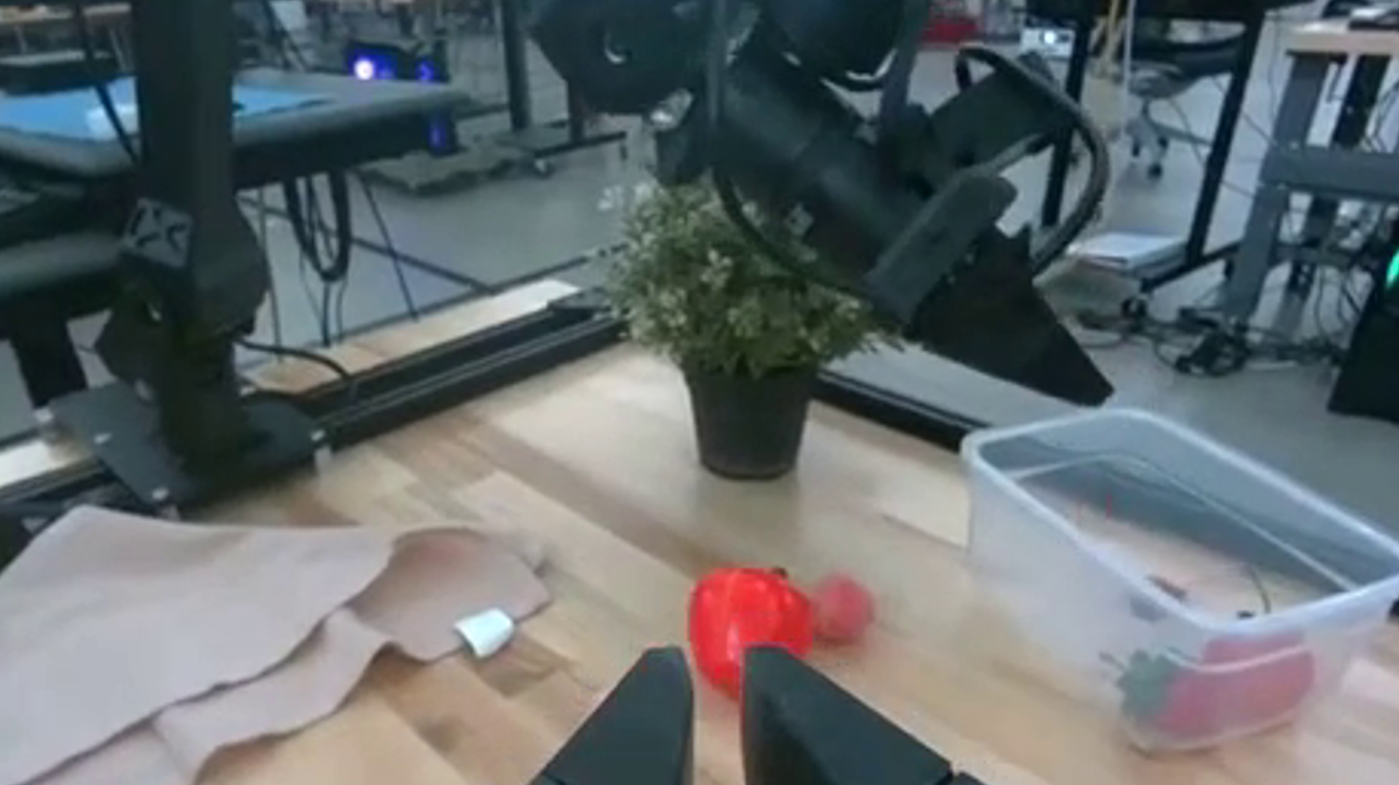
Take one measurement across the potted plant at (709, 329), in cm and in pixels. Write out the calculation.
Real size ≈ 14.7 cm
Opposite edges: (614, 259), (808, 402)
Apparent size = √((808 - 614)² + (402 - 259)²) = 241 px
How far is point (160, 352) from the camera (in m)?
0.605
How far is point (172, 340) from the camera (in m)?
0.596
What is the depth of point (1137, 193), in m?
3.963
